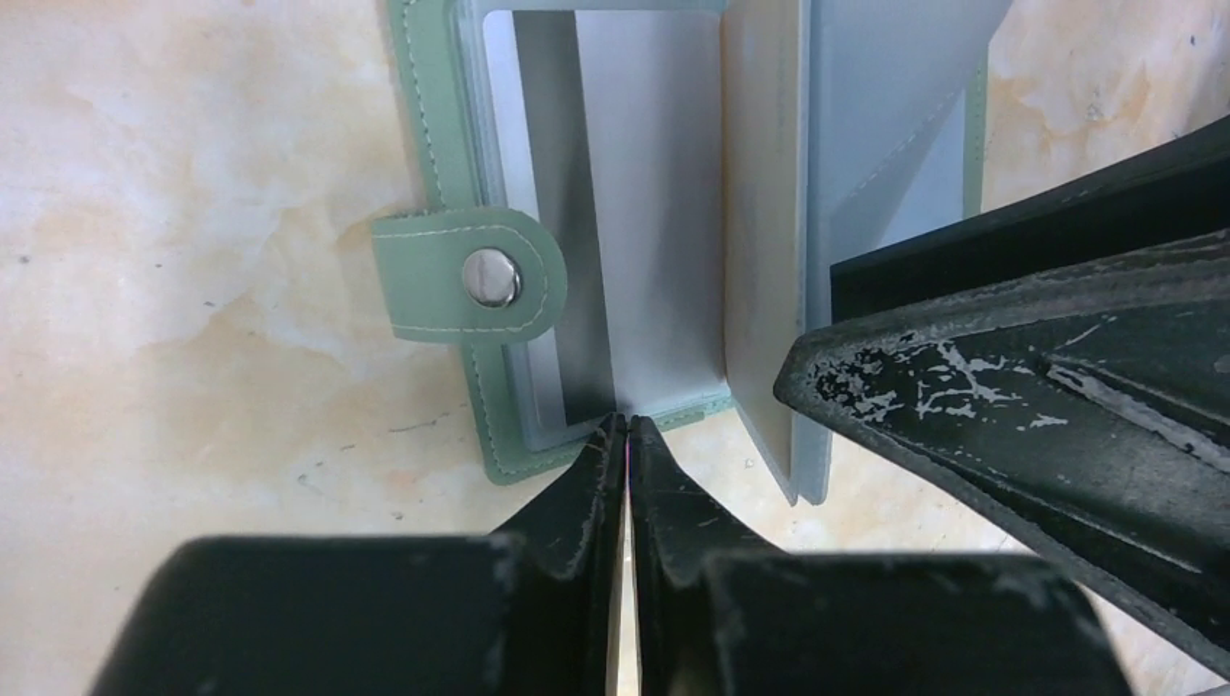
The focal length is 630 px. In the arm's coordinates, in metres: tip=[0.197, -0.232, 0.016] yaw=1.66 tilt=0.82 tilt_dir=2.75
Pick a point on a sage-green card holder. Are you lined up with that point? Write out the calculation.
Sage-green card holder: at (608, 257)
Where the gripper would land if lowered vertically: (619, 426)
Gap right in the picture ≈ -0.004 m
Gap up in the picture ≈ 0.041 m
Picture right, in the arm's axes = (cos(yaw), sin(yaw)) = (cos(1.66), sin(1.66)) = (-0.089, 0.996)
Picture up, in the arm's axes = (-sin(yaw), cos(yaw)) = (-0.996, -0.089)
Move = gap right × picture right + gap up × picture up = -0.004 × (-0.089, 0.996) + 0.041 × (-0.996, -0.089) = (-0.040, -0.008) m
Goal = tip + move = (0.197, -0.232) + (-0.040, -0.008) = (0.157, -0.240) m
Distance to move = √((-0.040)² + (-0.008)²) = 0.041 m
Lined up (within 0.02 m)? 0.041 ≥ 0.02, so no
